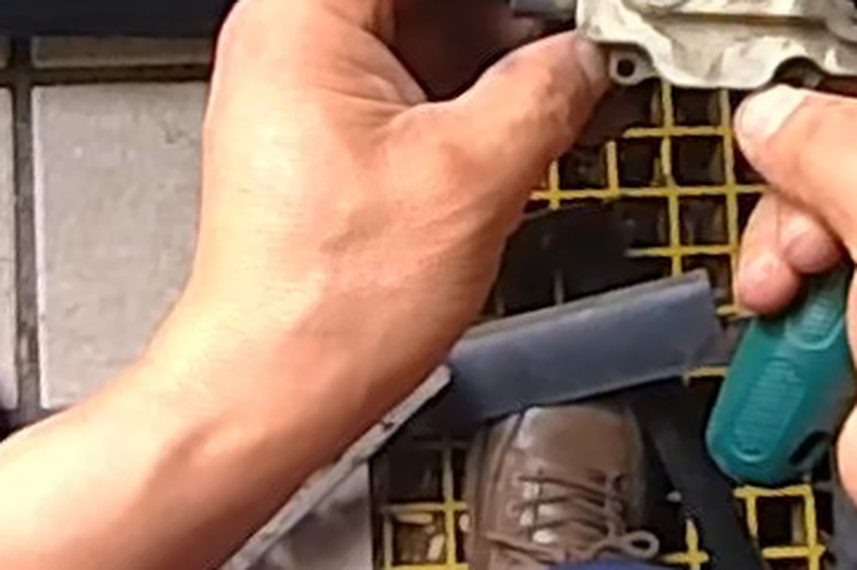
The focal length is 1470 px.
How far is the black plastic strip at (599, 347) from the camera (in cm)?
85.5
